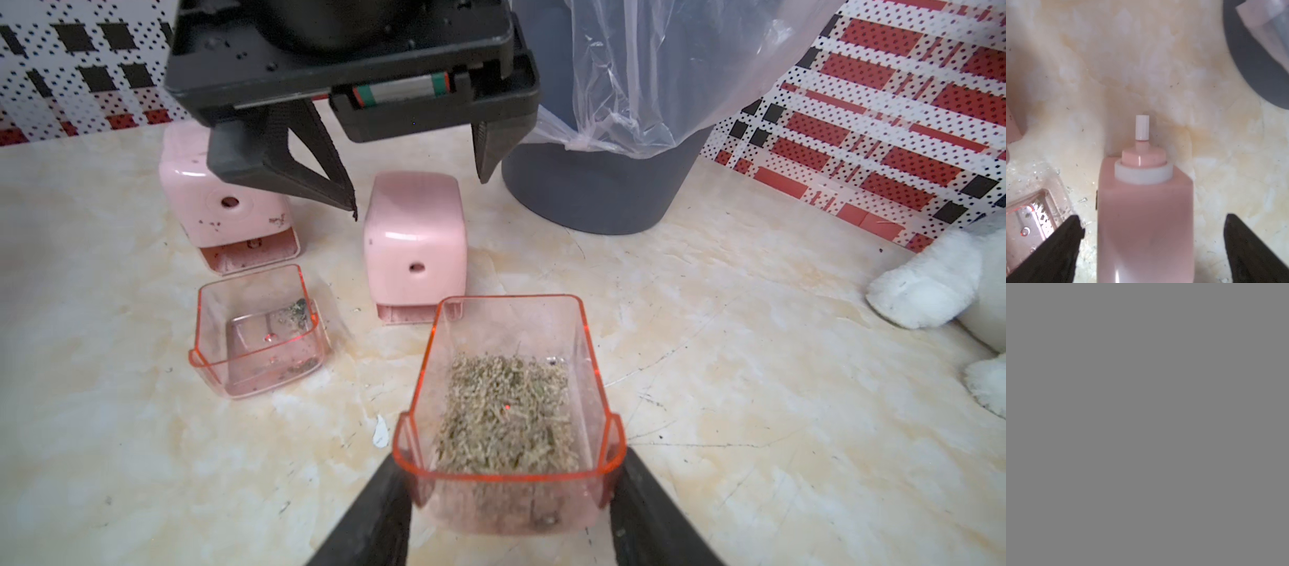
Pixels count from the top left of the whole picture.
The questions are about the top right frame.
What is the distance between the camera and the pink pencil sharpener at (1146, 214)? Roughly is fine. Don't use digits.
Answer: Nine centimetres.
